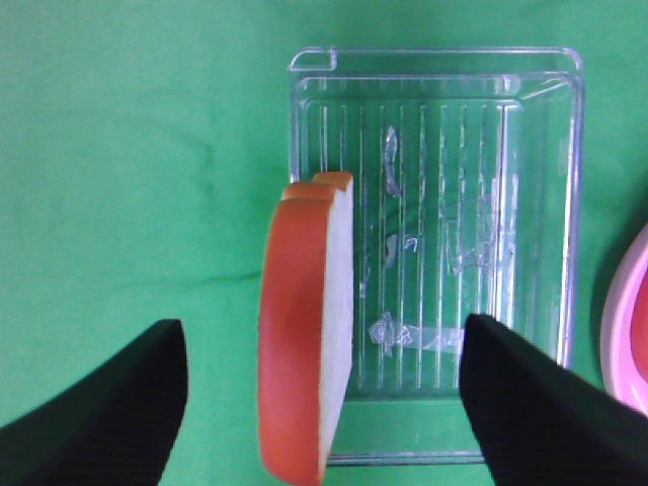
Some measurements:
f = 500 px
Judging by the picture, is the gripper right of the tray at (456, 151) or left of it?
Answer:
Left
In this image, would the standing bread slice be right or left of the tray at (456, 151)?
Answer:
Left
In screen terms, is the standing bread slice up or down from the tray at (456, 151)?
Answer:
Down
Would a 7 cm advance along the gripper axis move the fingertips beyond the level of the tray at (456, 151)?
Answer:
No
